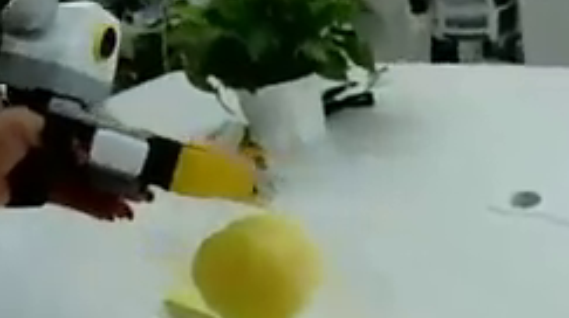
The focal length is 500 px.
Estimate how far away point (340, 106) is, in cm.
103.4
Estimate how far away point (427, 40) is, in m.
4.330
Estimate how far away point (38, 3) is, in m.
0.259
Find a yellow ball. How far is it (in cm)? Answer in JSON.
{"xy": [258, 270], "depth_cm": 28.8}
